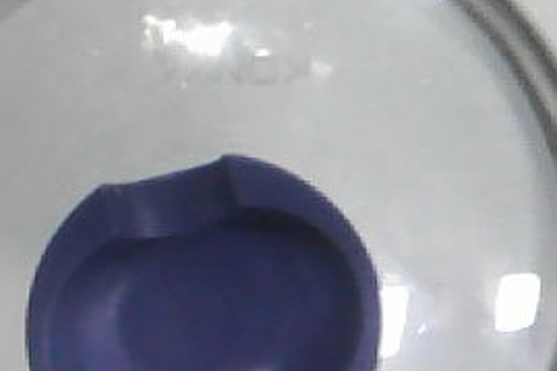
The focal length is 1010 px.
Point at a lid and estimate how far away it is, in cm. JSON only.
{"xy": [214, 52], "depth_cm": 22.5}
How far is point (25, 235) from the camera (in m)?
0.226
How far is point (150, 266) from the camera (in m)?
0.176
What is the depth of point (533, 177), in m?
0.226
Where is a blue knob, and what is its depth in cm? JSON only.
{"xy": [206, 324], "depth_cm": 17.7}
